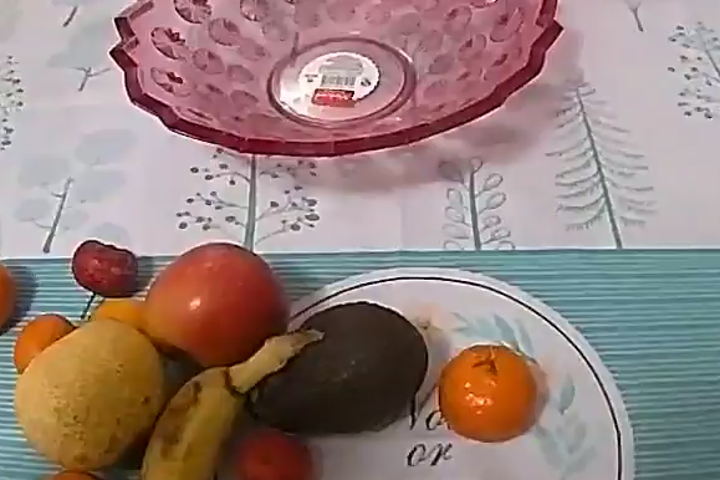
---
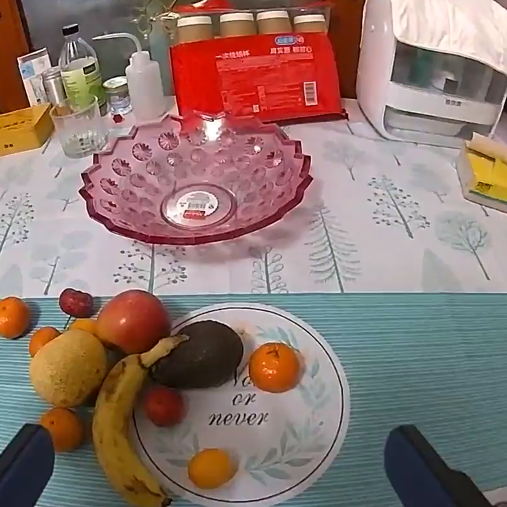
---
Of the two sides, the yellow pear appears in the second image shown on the left.
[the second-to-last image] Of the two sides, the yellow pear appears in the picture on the left.
